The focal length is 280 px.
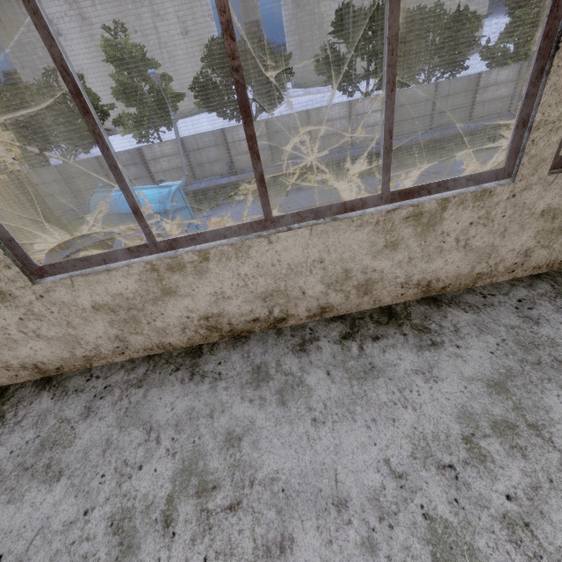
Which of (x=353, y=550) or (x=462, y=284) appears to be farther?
(x=462, y=284)

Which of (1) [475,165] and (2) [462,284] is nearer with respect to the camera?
(2) [462,284]

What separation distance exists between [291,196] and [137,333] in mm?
16145

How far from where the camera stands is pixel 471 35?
66.0 feet

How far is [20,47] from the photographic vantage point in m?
63.4

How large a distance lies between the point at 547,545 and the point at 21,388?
321cm

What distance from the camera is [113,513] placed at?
140 centimetres

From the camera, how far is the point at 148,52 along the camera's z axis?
6512 cm

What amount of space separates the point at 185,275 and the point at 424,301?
5.76ft

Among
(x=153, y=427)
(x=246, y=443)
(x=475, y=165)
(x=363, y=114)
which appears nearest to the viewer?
(x=246, y=443)

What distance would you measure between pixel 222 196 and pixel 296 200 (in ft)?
19.2

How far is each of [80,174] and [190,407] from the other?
23.5 meters

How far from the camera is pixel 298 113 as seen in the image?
61.9 ft

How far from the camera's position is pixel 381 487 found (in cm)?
129

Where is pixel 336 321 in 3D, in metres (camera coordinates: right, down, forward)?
(0.42, 0.31, 2.14)

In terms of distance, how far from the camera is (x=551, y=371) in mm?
1568

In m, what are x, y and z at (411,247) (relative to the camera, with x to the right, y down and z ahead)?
(0.88, -0.23, 1.89)

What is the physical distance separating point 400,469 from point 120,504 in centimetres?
140

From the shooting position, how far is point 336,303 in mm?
2115

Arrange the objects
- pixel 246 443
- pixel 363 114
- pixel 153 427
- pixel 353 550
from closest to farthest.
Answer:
pixel 353 550 → pixel 246 443 → pixel 153 427 → pixel 363 114

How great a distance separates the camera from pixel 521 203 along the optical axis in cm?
179

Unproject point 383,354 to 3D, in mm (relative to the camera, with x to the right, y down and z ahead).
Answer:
(672, 482, 1846)

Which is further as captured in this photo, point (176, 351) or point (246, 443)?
point (176, 351)
